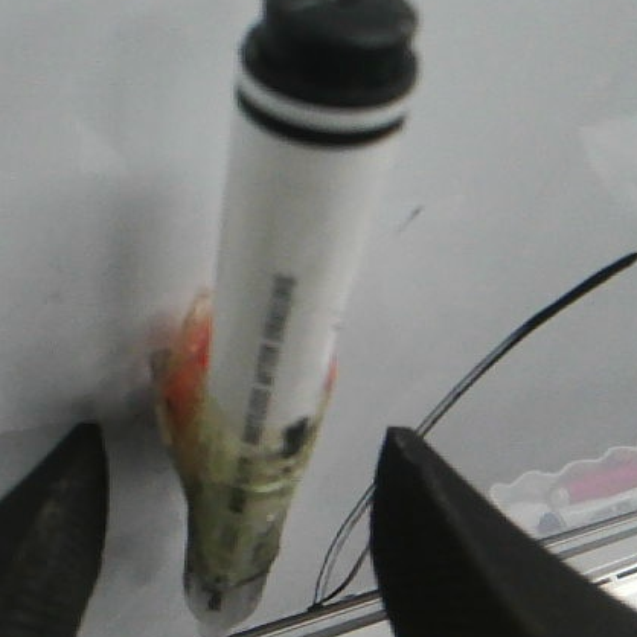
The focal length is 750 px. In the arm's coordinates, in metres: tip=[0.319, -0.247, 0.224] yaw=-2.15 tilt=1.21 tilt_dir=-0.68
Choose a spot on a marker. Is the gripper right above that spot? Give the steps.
Marker: pixel (328, 67)
Going straight down, the gripper lands at: (240, 475)
Gap right in the image ~ -0.014 m, after correcting for the viewing angle (in raw pixels, the point is right of the landing spot)
Gap up in the image ~ -0.008 m, after correcting for the viewing angle (in raw pixels, the point is above the landing spot)
Image right, in the arm's axes = (cos(yaw), sin(yaw)) = (cos(-2.15), sin(-2.15)) = (-0.547, -0.837)
Image up, in the arm's axes = (-sin(yaw), cos(yaw)) = (0.837, -0.547)
Move = gap right * image right + gap up * image up = -0.014 * (-0.547, -0.837) + (-0.008) * (0.837, -0.547) = (0.001, 0.016) m
Goal = tip + move = (0.319, -0.247) + (0.001, 0.016) = (0.320, -0.231) m
Length of the move = sqrt(0.001**2 + 0.016**2) = 0.016 m
Lined up (within 0.02 m)? 0.016 < 0.02, so yes
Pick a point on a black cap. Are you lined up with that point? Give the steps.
Black cap: pixel (331, 37)
Going straight down, the gripper lands at: (240, 475)
Gap right in the image ~ -0.014 m, after correcting for the viewing angle (in raw pixels, the point is right of the landing spot)
Gap up in the image ~ -0.007 m, after correcting for the viewing angle (in raw pixels, the point is above the landing spot)
Image right, in the arm's axes = (cos(yaw), sin(yaw)) = (cos(-2.15), sin(-2.15)) = (-0.547, -0.837)
Image up, in the arm's axes = (-sin(yaw), cos(yaw)) = (0.837, -0.547)
Move = gap right * image right + gap up * image up = -0.014 * (-0.547, -0.837) + (-0.007) * (0.837, -0.547) = (0.002, 0.016) m
Goal = tip + move = (0.319, -0.247) + (0.002, 0.016) = (0.321, -0.231) m
Length of the move = sqrt(0.002**2 + 0.016**2) = 0.016 m
Lined up (within 0.02 m)? 0.016 < 0.02, so yes
